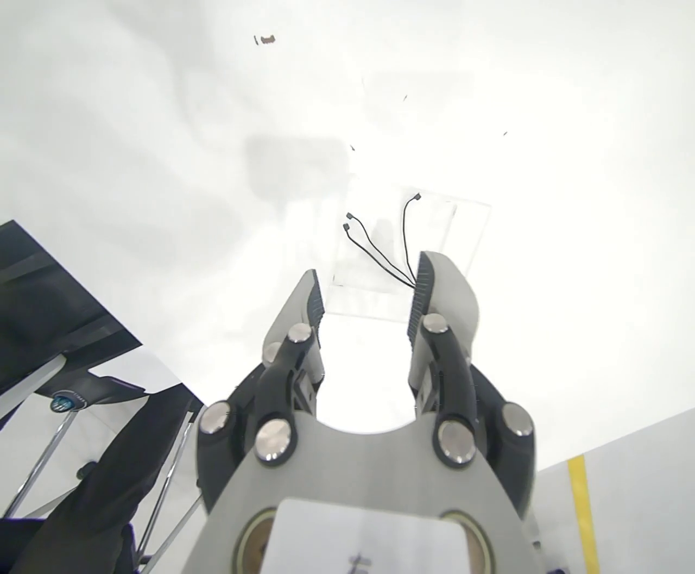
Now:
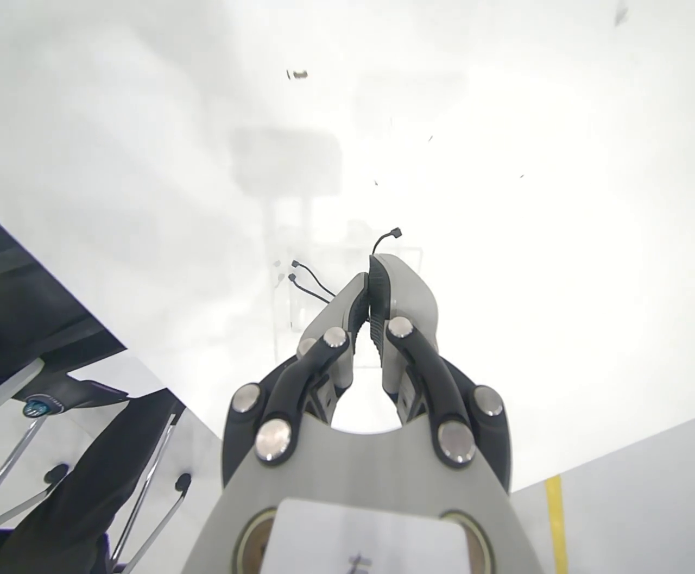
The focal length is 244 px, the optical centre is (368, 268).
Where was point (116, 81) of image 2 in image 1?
[99, 61]
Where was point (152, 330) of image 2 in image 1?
[148, 309]
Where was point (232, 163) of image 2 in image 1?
[212, 136]
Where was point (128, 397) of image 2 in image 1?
[145, 392]
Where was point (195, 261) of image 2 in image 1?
[184, 238]
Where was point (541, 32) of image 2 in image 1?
out of view
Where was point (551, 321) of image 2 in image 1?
[552, 292]
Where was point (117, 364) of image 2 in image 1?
[134, 360]
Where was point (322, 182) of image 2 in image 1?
[302, 153]
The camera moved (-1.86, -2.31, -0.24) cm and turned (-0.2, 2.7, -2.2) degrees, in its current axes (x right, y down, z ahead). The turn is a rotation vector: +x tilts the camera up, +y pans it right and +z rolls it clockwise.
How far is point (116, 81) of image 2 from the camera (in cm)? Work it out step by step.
In image 1: (99, 61)
Lens distortion: small
Without the rotation = (99, 61) rotated by (0.2, -2.7, 2.2) degrees = (80, 37)
Parallax in y = 37 − 81 = -44 px
Pixels from centre = 37 − 268 = -231 px
Depth = (focal length × move down − pixels from centre × move ahead) ÷ parallax = (244 × (-2.31) − (-231) × (-0.24)) ÷ (-44) = (-563.64 − 55.44) ÷ (-44) = -619.08 ÷ (-44) = 14.1 cm
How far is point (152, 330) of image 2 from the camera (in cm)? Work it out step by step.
In image 1: (148, 309)
Lens distortion: small
Without the rotation = (148, 309) rotated by (0.2, -2.7, 2.2) degrees = (125, 301)
Parallax in y = 301 − 330 = -29 px
Pixels from centre = 301 − 268 = 33 px
Depth = (focal length × move down − pixels from centre × move ahead) ÷ parallax = (244 × (-2.31) − 33 × (-0.24)) ÷ (-29) = (-563.64 − (-7.92)) ÷ (-29) = -555.72 ÷ (-29) = 19.2 cm
